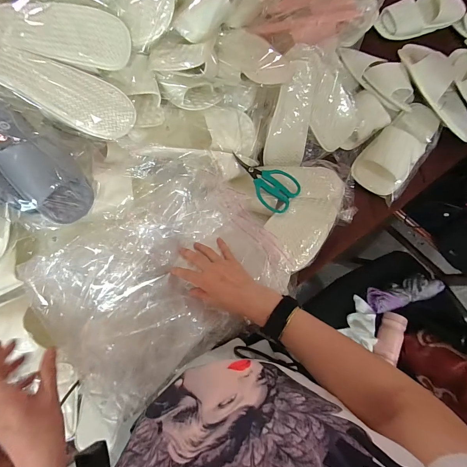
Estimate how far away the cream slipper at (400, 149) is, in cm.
63.0
